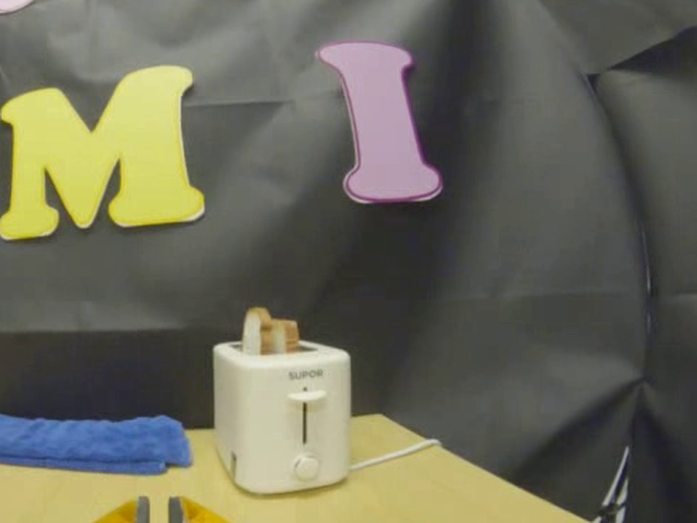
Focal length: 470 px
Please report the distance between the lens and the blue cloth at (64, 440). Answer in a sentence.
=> It's about 47.5 cm away.
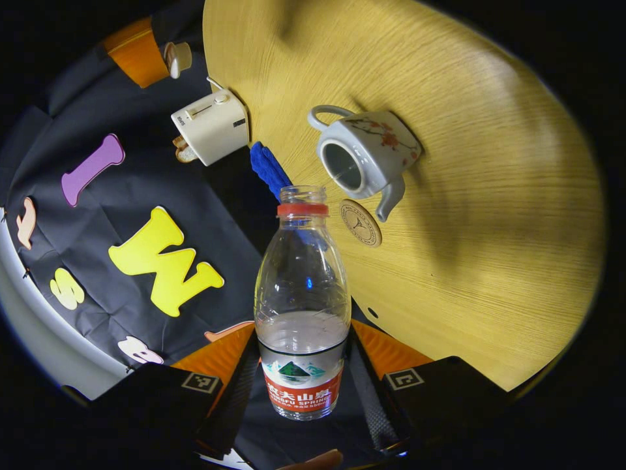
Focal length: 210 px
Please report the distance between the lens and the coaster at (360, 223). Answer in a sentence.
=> It's about 35.1 cm away.
